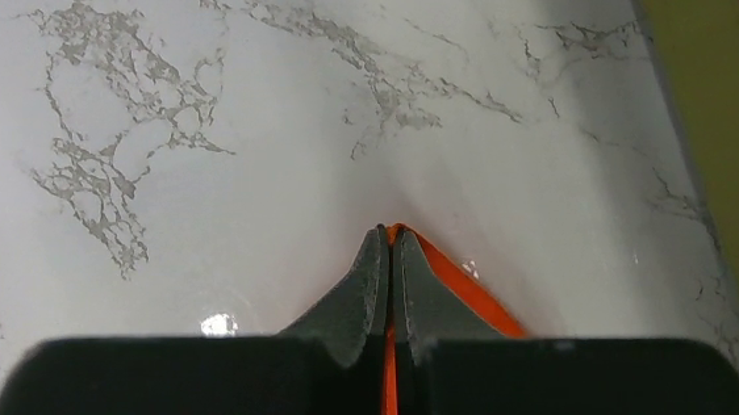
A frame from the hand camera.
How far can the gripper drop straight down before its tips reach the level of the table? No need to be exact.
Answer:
The drop is 3cm.
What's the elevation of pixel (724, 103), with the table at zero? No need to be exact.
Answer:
Its height is 5cm.
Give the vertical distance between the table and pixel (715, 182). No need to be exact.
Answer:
Its height is 3cm.
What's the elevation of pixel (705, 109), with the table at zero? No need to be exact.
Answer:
Its height is 4cm.
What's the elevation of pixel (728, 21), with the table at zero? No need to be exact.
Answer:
It's 6cm up.
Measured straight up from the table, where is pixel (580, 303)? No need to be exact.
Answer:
Its height is 0cm.
